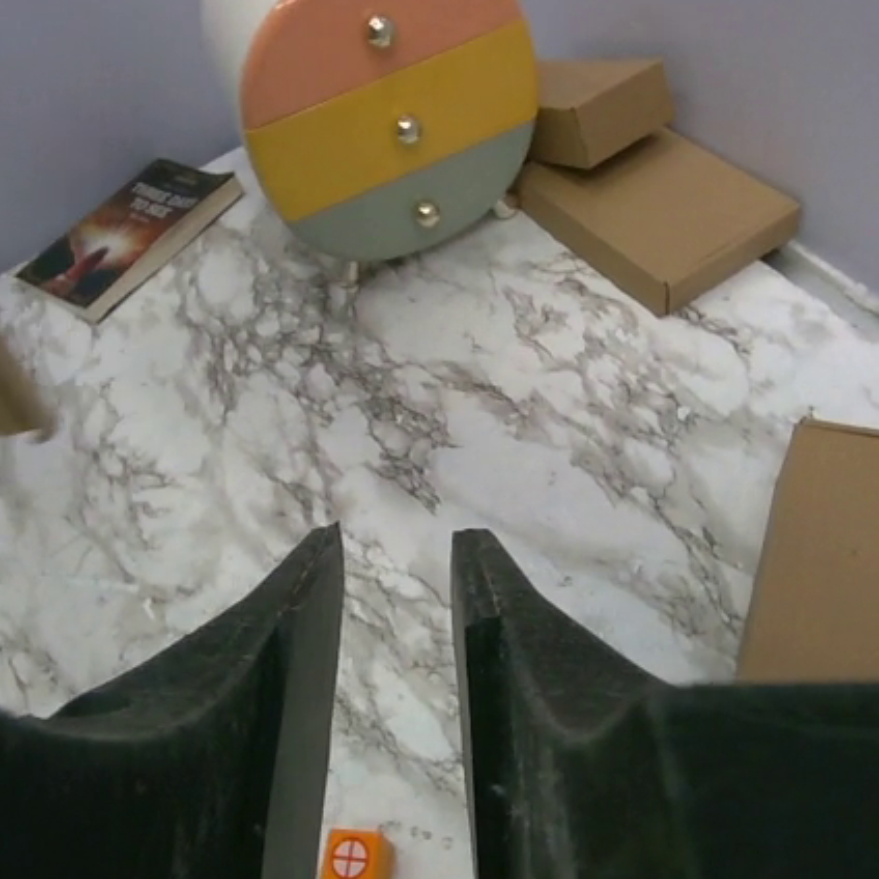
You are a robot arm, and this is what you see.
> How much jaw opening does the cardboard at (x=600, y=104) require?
11.4 cm
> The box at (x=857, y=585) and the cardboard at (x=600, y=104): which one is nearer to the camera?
the box
